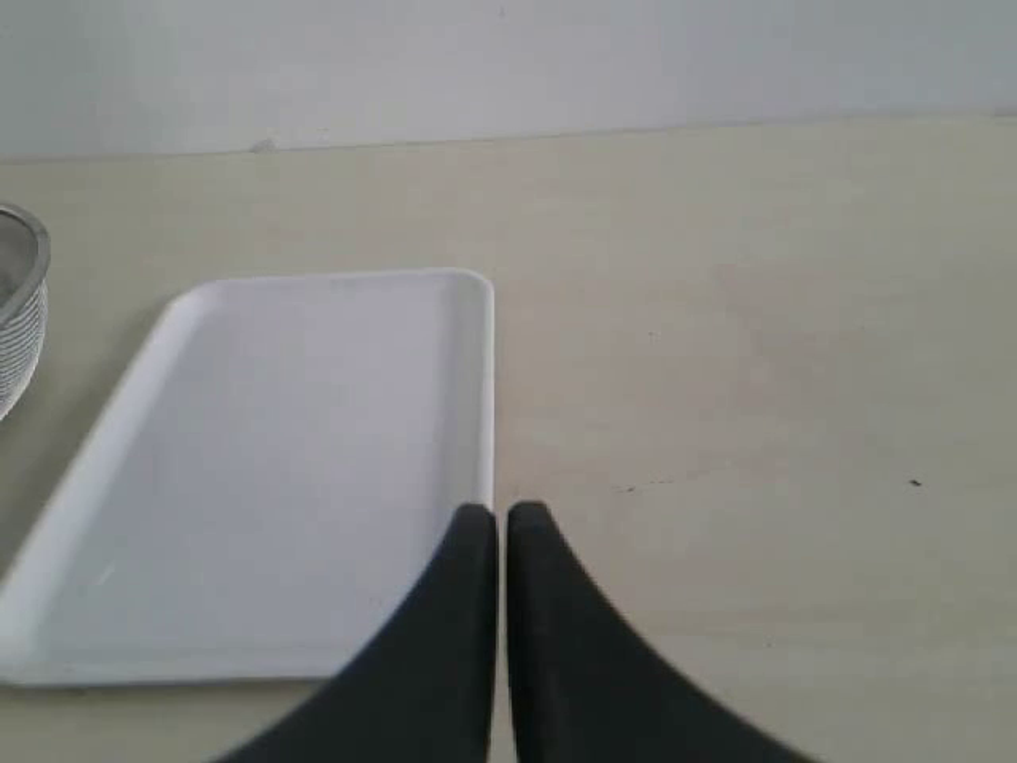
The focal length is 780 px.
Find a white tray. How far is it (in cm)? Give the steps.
Pixel: (270, 477)
Opposite edges: (61, 483), (491, 469)
Apparent span = sqrt((491 - 61)**2 + (483 - 469)**2) = 430 px
Physical span ~ 20.8 cm
Distance = focal length * physical span / apparent span = 780 * 20.8 / 430 = 37.7 cm
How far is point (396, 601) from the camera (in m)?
0.325
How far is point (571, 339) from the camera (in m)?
0.463
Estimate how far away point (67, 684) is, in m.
0.305
